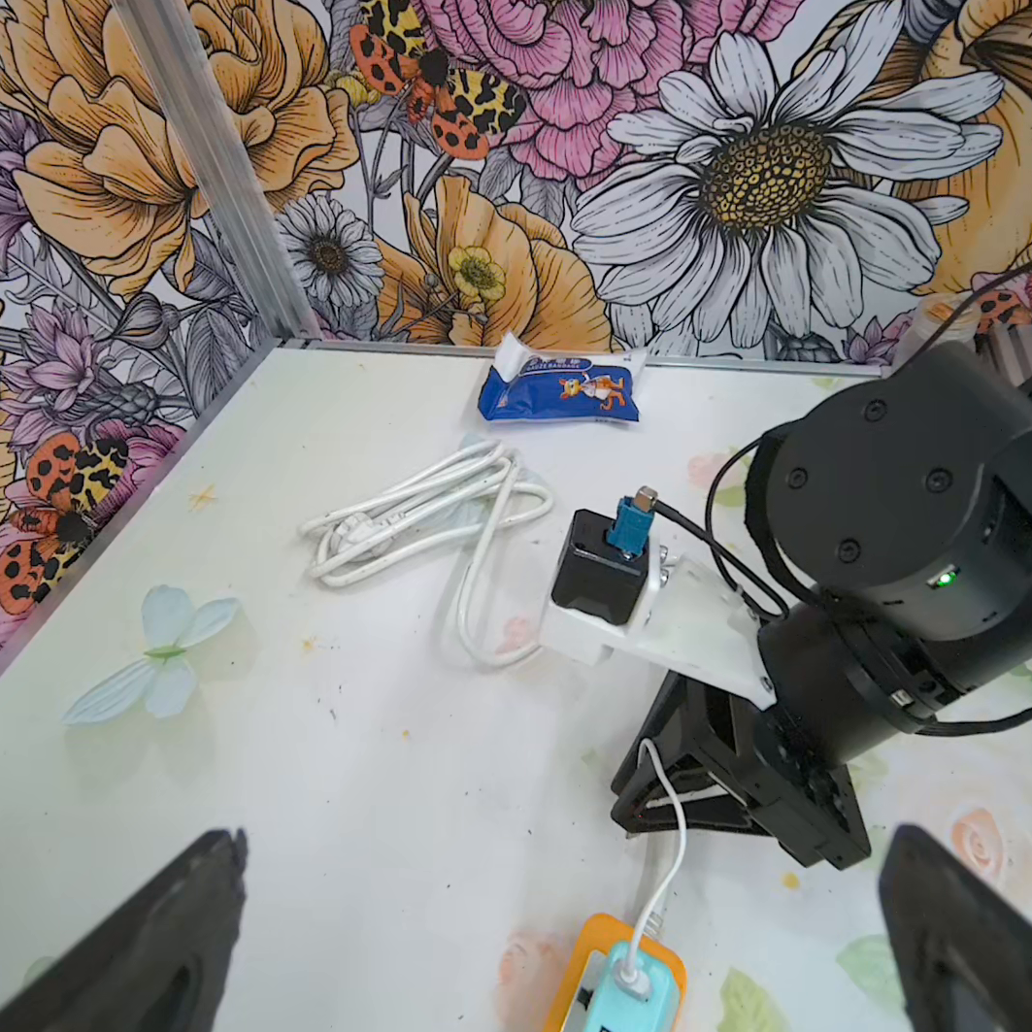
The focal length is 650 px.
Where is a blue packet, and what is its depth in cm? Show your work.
Position in the image: (540, 386)
Edges: (486, 377), (633, 392)
Size in pixels = sqrt((633 - 486)^2 + (392 - 377)^2) = 148 px
Physical size: about 13.1 cm
Depth = focal length * physical size / size in pixels = 650 * 13.1 / 148 = 57.5 cm
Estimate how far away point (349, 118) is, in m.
0.609
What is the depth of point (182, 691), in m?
0.441
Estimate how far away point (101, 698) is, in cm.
44.4
